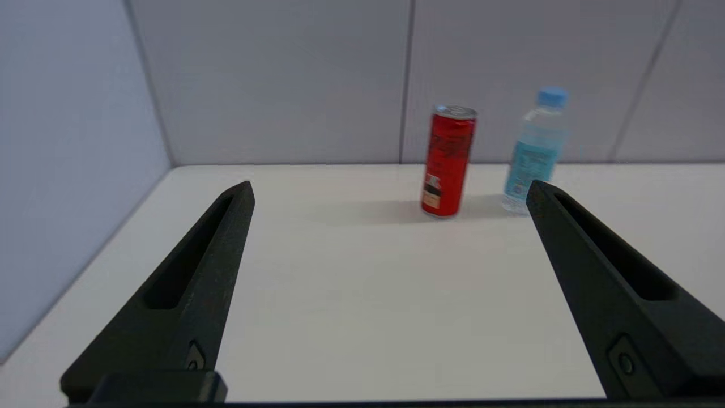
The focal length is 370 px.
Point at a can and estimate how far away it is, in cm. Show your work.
Position in the image: (454, 118)
Edge pixels: (427, 157), (467, 164)
Apparent span = √((467 - 427)² + (164 - 157)²) = 41 px
True span ≈ 5.3 cm
Depth = focal length × true span / apparent span = 370 × 5.3 / 41 = 47.8 cm
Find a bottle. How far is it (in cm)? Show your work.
Position in the image: (540, 143)
Edge pixels: (520, 213), (556, 87)
Apparent span = √((556 - 520)² + (213 - 87)²) = 131 px
True span ≈ 17.8 cm
Depth = focal length × true span / apparent span = 370 × 17.8 / 131 = 50.3 cm
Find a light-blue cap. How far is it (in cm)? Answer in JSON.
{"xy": [552, 95], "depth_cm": 45.6}
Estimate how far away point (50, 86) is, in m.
0.375
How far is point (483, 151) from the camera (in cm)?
66.9
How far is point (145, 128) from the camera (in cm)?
55.7
